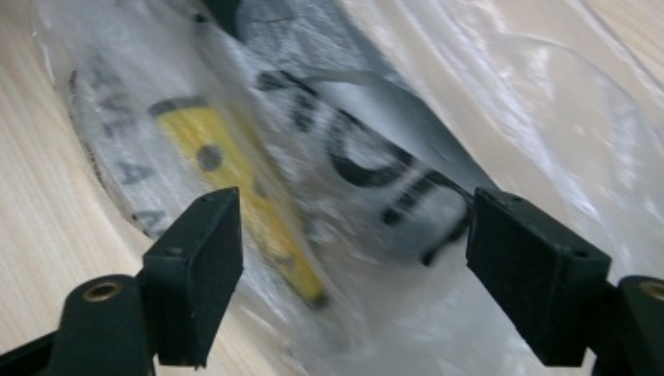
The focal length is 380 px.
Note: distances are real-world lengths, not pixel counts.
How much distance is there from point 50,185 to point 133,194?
51mm

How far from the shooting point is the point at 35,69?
20.7 centimetres

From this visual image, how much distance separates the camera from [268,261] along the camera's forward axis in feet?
0.570

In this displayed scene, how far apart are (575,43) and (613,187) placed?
0.090 meters

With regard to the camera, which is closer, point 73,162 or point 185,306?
point 185,306

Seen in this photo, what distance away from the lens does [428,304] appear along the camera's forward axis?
175 millimetres

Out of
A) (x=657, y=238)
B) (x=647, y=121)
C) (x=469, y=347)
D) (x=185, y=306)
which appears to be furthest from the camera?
(x=647, y=121)

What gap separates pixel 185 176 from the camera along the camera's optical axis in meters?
0.177

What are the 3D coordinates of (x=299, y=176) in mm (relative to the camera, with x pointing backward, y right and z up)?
(-178, -16, 5)

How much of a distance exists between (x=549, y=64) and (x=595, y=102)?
0.110 feet

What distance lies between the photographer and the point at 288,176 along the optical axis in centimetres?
17.8

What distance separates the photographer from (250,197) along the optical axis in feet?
0.582

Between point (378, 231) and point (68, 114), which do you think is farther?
point (68, 114)

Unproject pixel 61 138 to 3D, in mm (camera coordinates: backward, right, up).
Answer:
(-195, -144, 26)

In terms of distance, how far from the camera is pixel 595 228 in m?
0.192

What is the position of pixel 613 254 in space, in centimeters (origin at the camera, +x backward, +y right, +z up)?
(-18.8, 14.0, -3.3)

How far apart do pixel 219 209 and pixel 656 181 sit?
22.9cm

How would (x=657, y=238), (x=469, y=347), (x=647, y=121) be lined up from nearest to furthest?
(x=469, y=347) < (x=657, y=238) < (x=647, y=121)

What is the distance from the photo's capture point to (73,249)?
0.179m

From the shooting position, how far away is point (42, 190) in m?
0.187

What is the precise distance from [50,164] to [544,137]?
0.865ft

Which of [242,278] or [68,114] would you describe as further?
[68,114]

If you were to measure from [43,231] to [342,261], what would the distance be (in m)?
0.148
